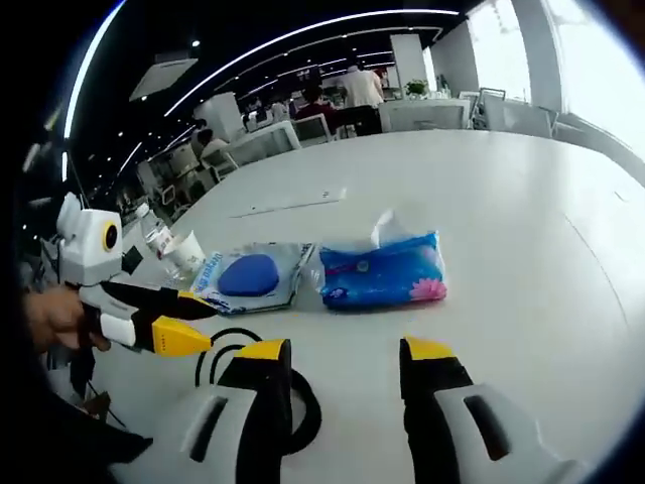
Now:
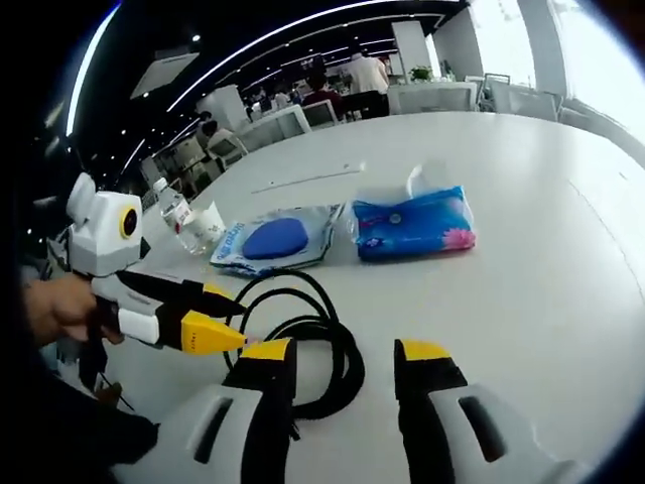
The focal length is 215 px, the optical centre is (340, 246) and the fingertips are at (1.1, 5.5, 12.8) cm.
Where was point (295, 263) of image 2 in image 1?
[264, 306]
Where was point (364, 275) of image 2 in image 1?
[330, 325]
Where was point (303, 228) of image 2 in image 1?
[275, 267]
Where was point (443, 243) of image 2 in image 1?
[411, 295]
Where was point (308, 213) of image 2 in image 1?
[281, 250]
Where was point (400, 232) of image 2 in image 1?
[366, 283]
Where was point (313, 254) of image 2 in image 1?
[281, 299]
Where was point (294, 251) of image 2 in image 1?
[265, 292]
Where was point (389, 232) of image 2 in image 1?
[355, 282]
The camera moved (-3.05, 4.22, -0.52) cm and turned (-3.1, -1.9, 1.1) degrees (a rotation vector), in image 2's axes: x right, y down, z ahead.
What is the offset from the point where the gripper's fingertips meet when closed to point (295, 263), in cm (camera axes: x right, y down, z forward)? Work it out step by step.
Same point in image 1: (264, 306)
Lens distortion: too large to triangulate
Estimated depth ≈ 27.0 cm
Right of the camera = (x - centre x) × depth / focal length = (295 - 340) × 27.0 / 215 = -5.7 cm
Down from the camera = (y - centre y) × depth / focal length = (263 - 246) × 27.0 / 215 = 2.1 cm
Offset = (right, down, depth) - fingertips = (-5.7, 2.1, 27.0) - (1.1, 5.5, 12.8) = (-6.8, -3.4, 14.2) cm
Is that point where the fingertips would close? no
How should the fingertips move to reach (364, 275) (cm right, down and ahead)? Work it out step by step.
Same point in image 1: (330, 325)
Lens distortion: too large to triangulate
Estimated depth ≈ 23.9 cm
Right of the camera = (x - centre x) × depth / focal length = (364 - 340) × 23.9 / 215 = 2.7 cm
Down from the camera = (y - centre y) × depth / focal length = (275 - 246) × 23.9 / 215 = 3.2 cm
Offset = (right, down, depth) - fingertips = (2.7, 3.2, 23.9) - (1.1, 5.5, 12.8) = (1.6, -2.3, 11.1) cm
Is that point where the fingertips would close? no
